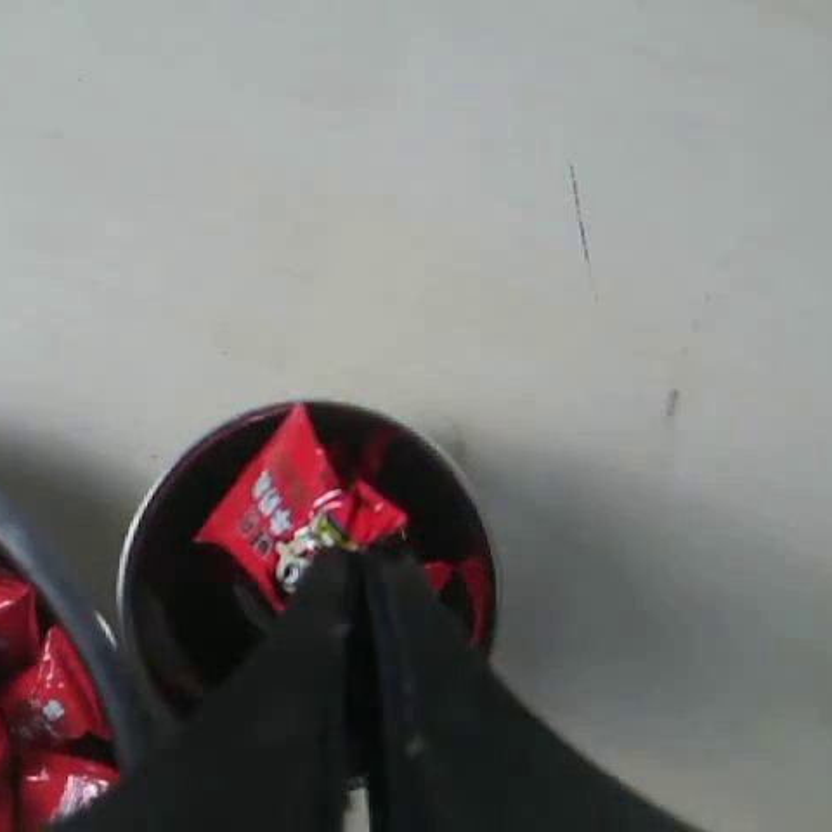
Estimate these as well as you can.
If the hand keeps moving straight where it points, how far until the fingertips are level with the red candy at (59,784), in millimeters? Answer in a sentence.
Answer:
The remaining forward travel before the fingers are even with the red candy at (59,784) is 54 millimeters.
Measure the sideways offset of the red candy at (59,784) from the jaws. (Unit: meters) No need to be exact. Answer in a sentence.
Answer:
The side-to-side move that centers the gripper on the red candy at (59,784) is 0.07 meters left.
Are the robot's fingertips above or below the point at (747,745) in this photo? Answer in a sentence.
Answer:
In the photo, the robot's fingertips are above the point at (747,745).
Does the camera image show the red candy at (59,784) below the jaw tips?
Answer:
Yes.
